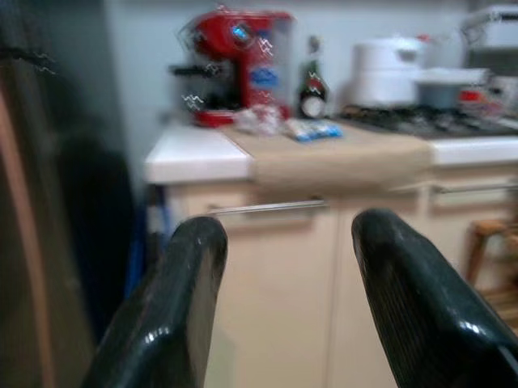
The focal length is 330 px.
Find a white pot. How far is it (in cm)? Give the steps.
Position in the image: (385, 52)
Edge pixels: (354, 55), (424, 53)
Span in pixels = sqrt((424 - 354)**2 + (55 - 53)**2) = 70 px
True span ~ 17.6 cm
Depth = focal length * true span / span in pixels = 330 * 17.6 / 70 = 83.0 cm
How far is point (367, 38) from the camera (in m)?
0.970
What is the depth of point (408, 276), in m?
0.068
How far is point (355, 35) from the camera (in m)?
0.958
